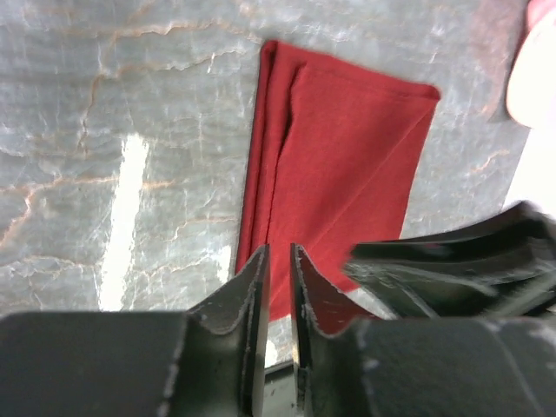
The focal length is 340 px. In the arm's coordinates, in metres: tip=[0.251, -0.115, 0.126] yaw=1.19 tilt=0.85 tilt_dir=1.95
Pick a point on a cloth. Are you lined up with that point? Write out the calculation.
Cloth: pixel (340, 128)
Going straight down, the gripper lands at: (170, 192)
Offset right in the image ≈ 0.165 m
Offset up in the image ≈ 0.034 m
Image right, in the arm's axes = (cos(yaw), sin(yaw)) = (cos(1.19), sin(1.19)) = (0.372, 0.928)
Image up, in the arm's axes = (-sin(yaw), cos(yaw)) = (-0.928, 0.372)
Move = offset right · image right + offset up · image up = 0.165 · (0.372, 0.928) + 0.034 · (-0.928, 0.372) = (0.030, 0.166) m
Target = tip + move = (0.251, -0.115) + (0.030, 0.166) = (0.281, 0.051) m
Length of the move = √(0.030² + 0.166²) = 0.169 m
Lined up (within 0.02 m)? 0.169 ≥ 0.02, so no
